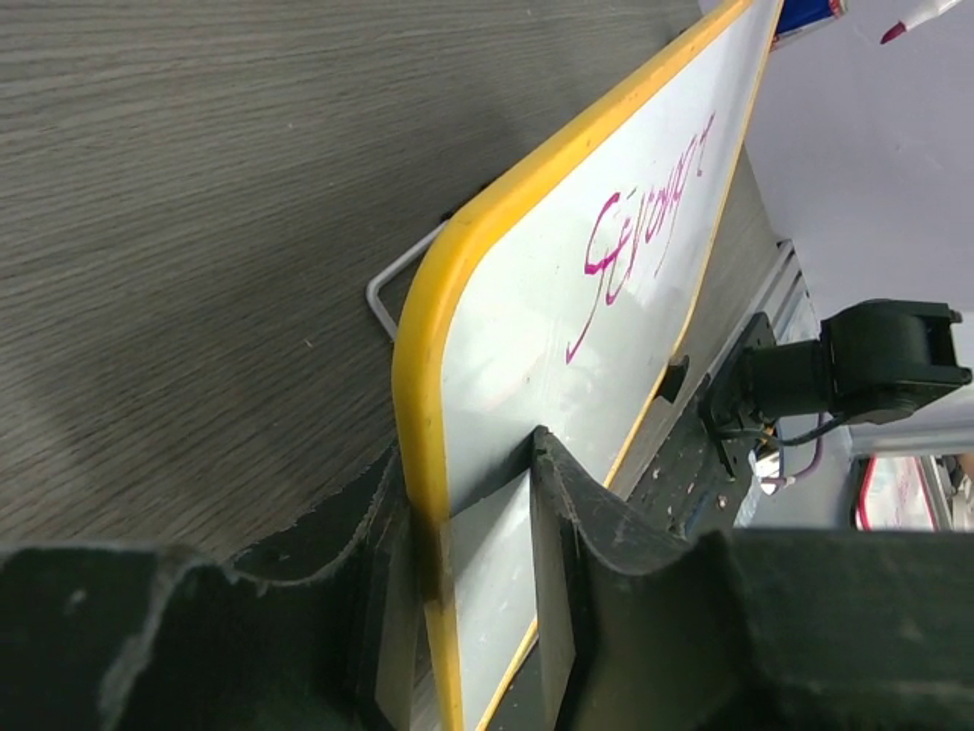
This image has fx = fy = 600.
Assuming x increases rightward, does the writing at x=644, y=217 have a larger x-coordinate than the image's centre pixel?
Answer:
Yes.
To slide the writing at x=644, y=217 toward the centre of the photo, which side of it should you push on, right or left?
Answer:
Right.
